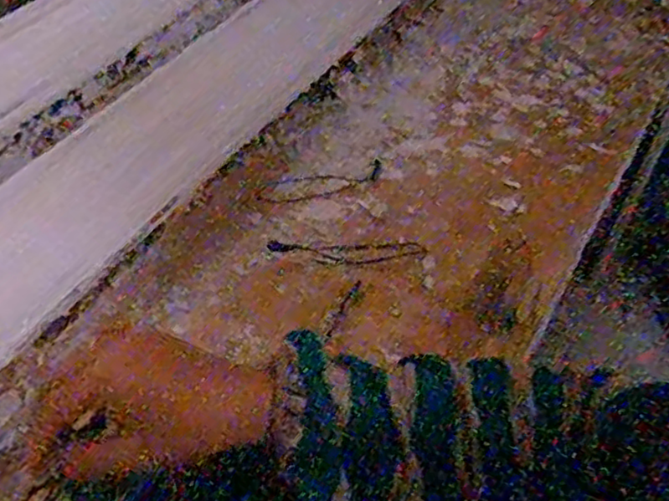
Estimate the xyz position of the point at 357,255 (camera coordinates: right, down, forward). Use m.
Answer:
(0.020, 0.004, 0.557)

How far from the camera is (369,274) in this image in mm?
546

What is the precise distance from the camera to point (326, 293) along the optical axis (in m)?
0.540

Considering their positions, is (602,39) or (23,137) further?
(23,137)

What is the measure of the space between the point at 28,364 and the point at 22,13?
416 mm

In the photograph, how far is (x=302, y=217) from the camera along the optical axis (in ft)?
1.955

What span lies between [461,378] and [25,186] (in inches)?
18.03

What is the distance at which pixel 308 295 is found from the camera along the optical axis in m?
0.539

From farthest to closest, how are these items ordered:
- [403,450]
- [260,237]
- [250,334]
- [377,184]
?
[377,184], [260,237], [250,334], [403,450]

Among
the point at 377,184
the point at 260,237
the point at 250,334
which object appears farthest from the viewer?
the point at 377,184

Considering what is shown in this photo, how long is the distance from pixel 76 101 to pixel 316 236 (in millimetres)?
296

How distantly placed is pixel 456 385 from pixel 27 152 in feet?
1.530

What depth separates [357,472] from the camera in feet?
1.358

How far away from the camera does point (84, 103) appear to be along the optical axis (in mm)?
682

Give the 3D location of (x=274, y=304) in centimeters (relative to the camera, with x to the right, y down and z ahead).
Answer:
(-4.8, 4.3, 53.2)

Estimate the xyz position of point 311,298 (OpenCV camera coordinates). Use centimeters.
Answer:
(-1.8, 3.8, 53.7)

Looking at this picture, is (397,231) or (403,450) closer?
(403,450)

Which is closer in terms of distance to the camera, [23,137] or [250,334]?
[250,334]

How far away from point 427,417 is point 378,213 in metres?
0.235

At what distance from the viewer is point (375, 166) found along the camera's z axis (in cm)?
64.8

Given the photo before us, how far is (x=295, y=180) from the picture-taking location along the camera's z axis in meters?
0.619

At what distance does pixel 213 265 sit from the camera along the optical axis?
0.553 meters

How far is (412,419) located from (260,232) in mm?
230
